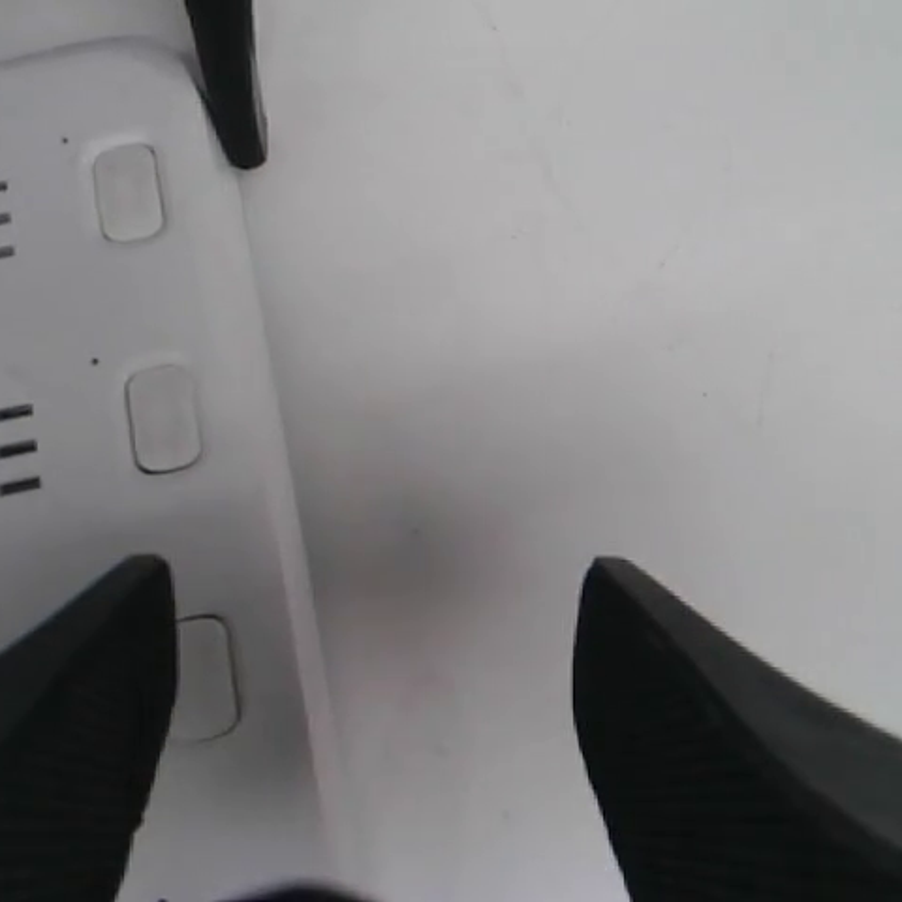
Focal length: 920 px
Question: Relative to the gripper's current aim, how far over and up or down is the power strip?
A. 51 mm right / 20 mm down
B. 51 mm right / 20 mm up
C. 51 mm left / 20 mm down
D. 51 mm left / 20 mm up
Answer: D

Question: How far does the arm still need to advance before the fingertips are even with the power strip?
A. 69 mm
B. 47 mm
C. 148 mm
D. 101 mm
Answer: B

